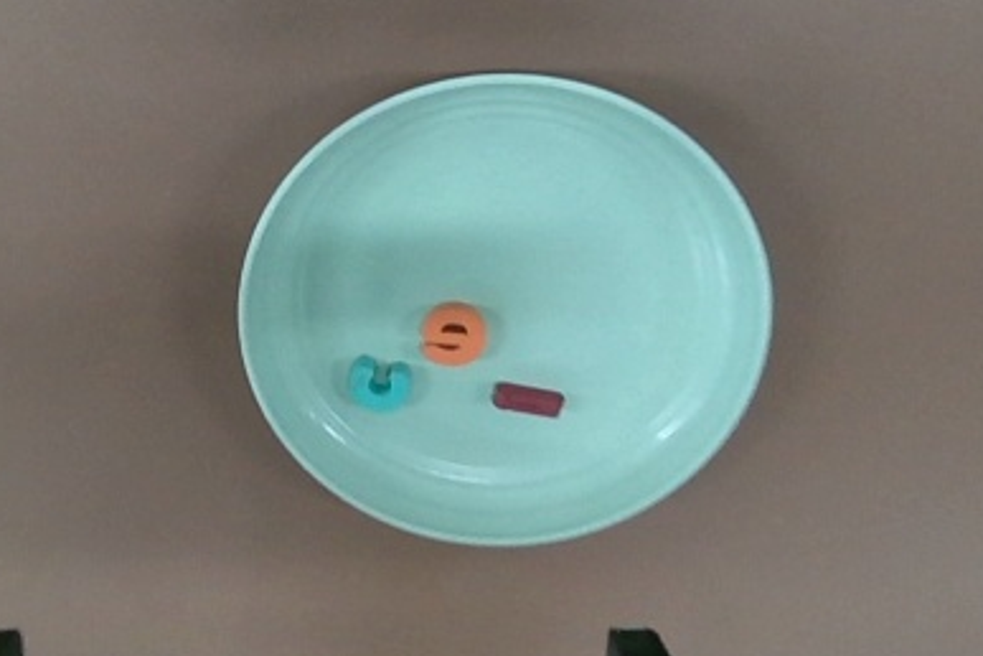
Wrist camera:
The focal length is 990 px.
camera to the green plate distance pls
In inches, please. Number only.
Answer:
14
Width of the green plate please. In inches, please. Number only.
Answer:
8
